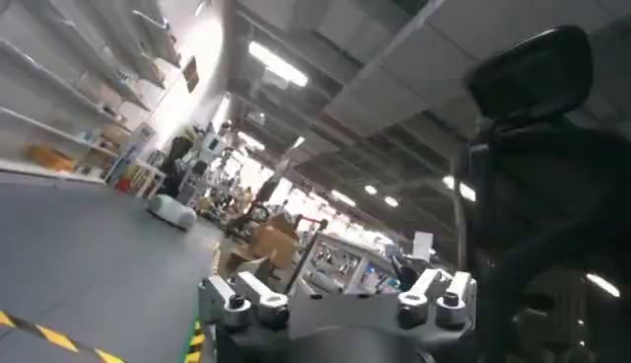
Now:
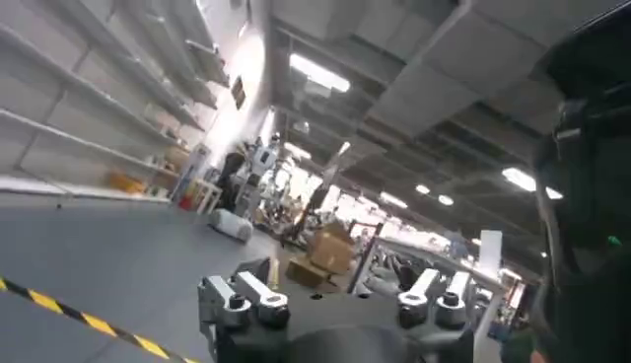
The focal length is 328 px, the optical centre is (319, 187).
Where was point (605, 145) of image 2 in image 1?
[506, 161]
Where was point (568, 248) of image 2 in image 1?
[472, 252]
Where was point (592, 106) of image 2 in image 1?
[499, 124]
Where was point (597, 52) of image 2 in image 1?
[508, 77]
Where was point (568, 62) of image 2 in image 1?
[485, 82]
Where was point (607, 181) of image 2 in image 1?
[505, 194]
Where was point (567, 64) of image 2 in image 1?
[485, 84]
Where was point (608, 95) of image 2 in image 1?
[513, 116]
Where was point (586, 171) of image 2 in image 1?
[489, 183]
